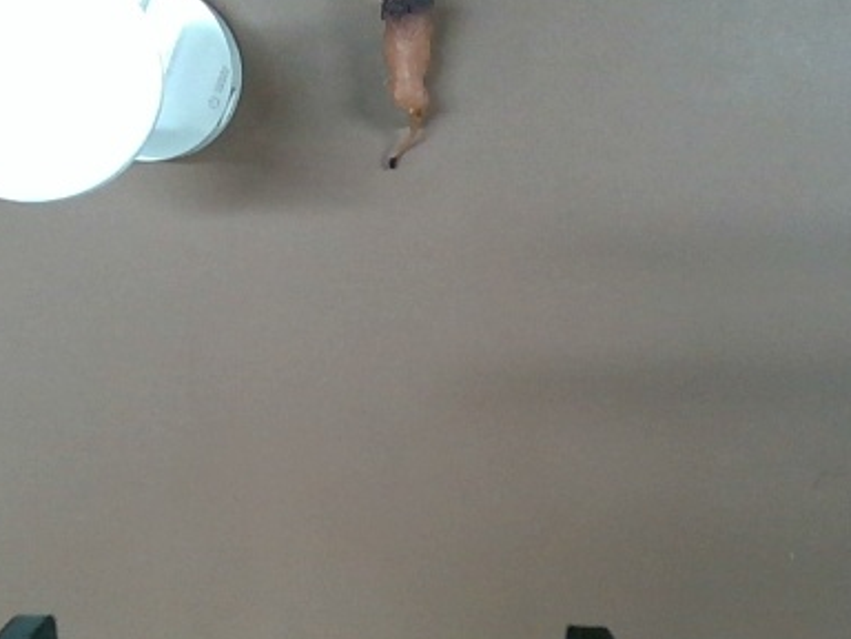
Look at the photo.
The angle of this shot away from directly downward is 13 deg.
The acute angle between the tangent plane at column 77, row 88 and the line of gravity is 72 deg.
